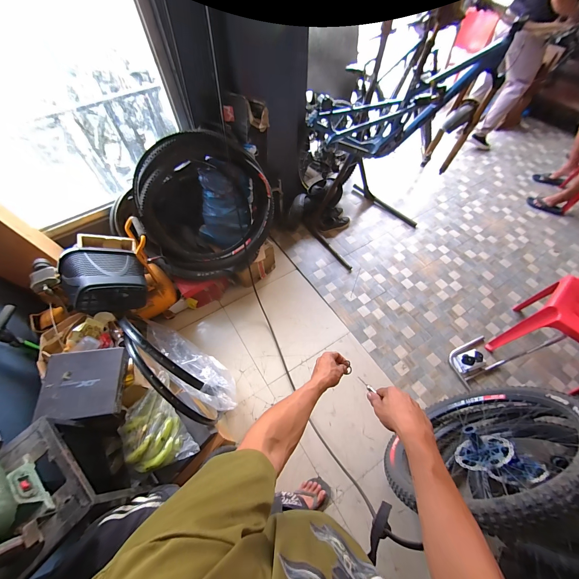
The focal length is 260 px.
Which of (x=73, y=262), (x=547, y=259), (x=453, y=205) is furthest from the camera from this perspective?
(x=453, y=205)

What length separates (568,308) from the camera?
1.220 meters

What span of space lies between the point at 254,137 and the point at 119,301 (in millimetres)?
1094

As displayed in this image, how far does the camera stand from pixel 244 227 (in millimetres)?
1475

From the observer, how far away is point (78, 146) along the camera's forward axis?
1.637 m

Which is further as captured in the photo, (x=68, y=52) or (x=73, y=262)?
(x=68, y=52)

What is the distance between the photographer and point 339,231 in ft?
6.825

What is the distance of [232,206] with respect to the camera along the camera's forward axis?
143.3 cm

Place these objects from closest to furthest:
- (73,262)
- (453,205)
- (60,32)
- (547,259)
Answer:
1. (73,262)
2. (60,32)
3. (547,259)
4. (453,205)

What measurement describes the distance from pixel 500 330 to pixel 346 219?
1.289m

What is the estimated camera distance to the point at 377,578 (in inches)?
12.40

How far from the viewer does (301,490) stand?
1.172 meters

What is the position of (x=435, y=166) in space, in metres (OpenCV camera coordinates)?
(1.356, -1.144, 2.388)

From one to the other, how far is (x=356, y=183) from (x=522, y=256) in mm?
1406

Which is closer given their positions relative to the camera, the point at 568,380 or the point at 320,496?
the point at 320,496

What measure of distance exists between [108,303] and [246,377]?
787 mm

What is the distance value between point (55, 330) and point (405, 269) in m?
2.035

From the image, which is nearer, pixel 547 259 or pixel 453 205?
pixel 547 259

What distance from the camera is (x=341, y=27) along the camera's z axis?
5.831 ft

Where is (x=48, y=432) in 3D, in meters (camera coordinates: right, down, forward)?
(-0.657, 0.387, 0.697)

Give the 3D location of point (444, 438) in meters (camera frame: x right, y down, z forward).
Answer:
(0.730, 0.699, 1.211)

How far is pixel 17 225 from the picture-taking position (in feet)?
3.824

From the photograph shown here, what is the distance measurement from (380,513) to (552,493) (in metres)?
0.442
